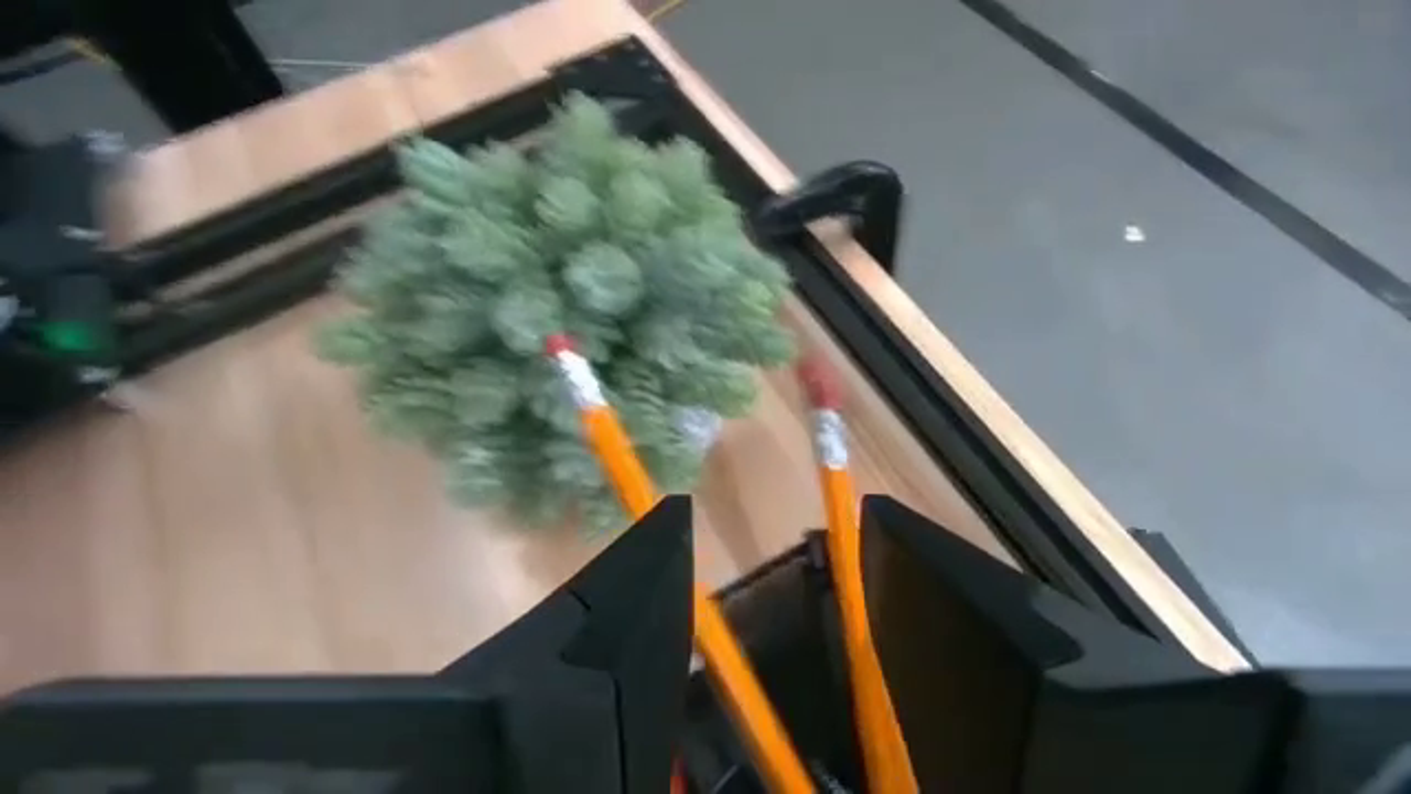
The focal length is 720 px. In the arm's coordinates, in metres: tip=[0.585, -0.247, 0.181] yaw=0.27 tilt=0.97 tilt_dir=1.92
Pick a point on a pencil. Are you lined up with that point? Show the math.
Pencil: pixel (728, 664)
Where the gripper would land, going straight down: (798, 670)
Offset right in the image ≈ -0.017 m
Offset up in the image ≈ -0.002 m
Image right, in the arm's axes = (cos(yaw), sin(yaw)) = (cos(0.27), sin(0.27)) = (0.964, 0.267)
Image up, in the arm's axes = (-sin(yaw), cos(yaw)) = (-0.267, 0.964)
Move = offset right × image right + offset up × image up = -0.017 × (0.964, 0.267) + (-0.002) × (-0.267, 0.964) = (-0.016, -0.006) m
Target = tip + move = (0.585, -0.247) + (-0.016, -0.006) = (0.569, -0.253) m
Length of the move = √((-0.016)² + (-0.006)²) = 0.017 m
Lined up (within 0.02 m)? 0.017 < 0.02, so yes
